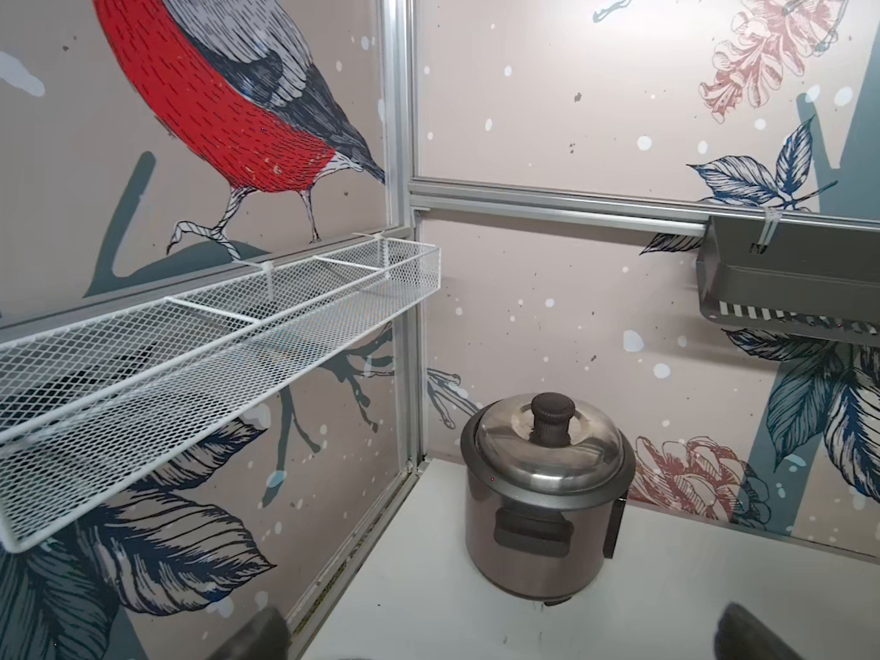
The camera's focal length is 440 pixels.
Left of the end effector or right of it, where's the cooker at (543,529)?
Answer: Right.
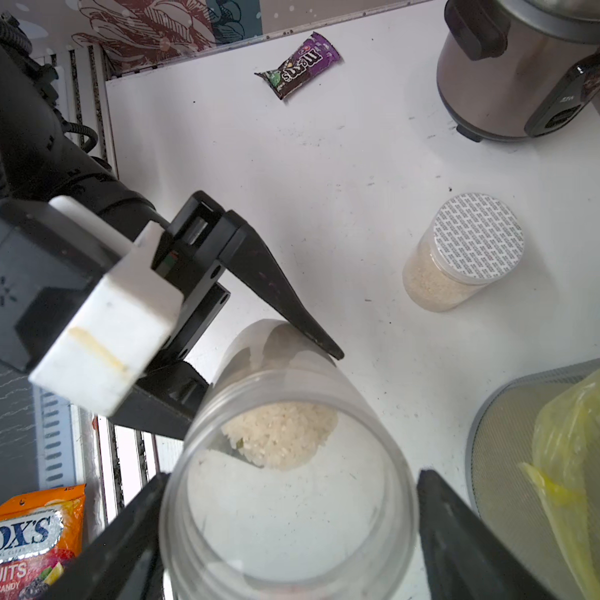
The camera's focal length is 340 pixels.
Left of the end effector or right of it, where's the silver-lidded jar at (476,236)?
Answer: Right.
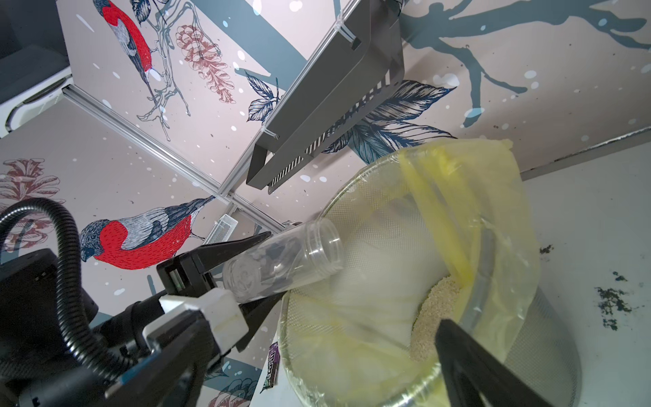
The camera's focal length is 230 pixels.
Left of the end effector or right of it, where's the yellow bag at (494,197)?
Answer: Right.
